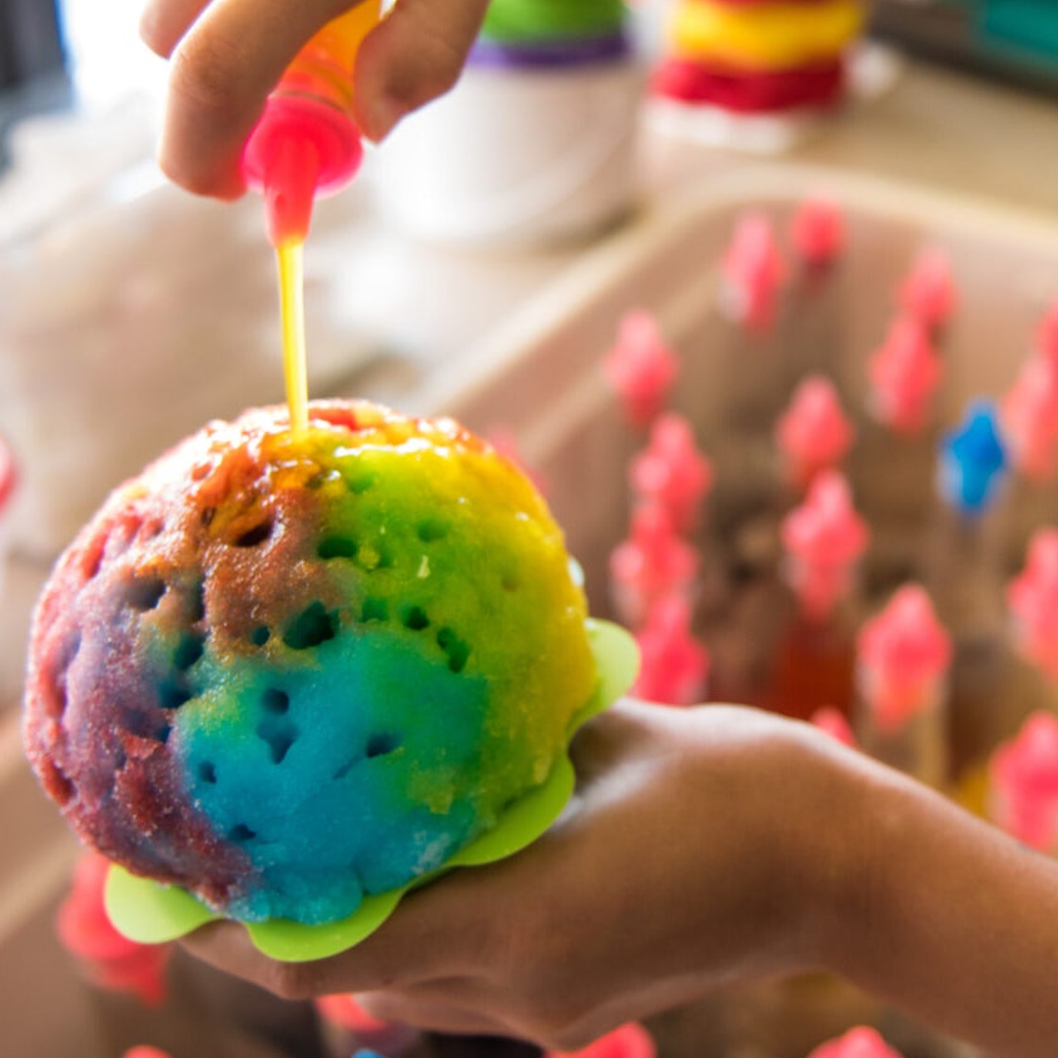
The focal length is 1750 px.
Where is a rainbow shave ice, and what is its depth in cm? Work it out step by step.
Location: (308, 660)
Edge pixels: (44, 776), (564, 545)
Apparent span = √((564 - 44)² + (776 - 545)²) = 569 px
Real span ≈ 11.8 cm
Distance = focal length · real span / apparent span = 1750 · 11.8 / 569 = 36.3 cm
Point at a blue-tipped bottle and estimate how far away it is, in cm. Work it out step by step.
Location: (969, 576)
Edge pixels: (969, 403), (969, 764)
Apparent span = 764 - 403 = 361 px
Real span ≈ 15.0 cm
Distance = focal length · real span / apparent span = 1750 · 15.0 / 361 = 72.7 cm
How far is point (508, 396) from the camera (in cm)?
72.4
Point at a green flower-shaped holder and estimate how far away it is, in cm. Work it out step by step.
Location: (371, 915)
Edge pixels: (140, 944), (640, 665)
Apparent span = √((640 - 140)² + (944 - 665)²) = 573 px
Real span ≈ 12.3 cm
Distance = focal length · real span / apparent span = 1750 · 12.3 / 573 = 37.6 cm
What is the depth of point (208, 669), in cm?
35.6
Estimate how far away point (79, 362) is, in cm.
59.8
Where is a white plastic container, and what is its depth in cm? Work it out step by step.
Location: (515, 155)
Edge pixels: (378, 194), (637, 123)
Apparent span = √((637 - 378)² + (194 - 123)²) = 269 px
Real span ≈ 12.5 cm
Distance = focal length · real span / apparent span = 1750 · 12.5 / 269 = 81.3 cm
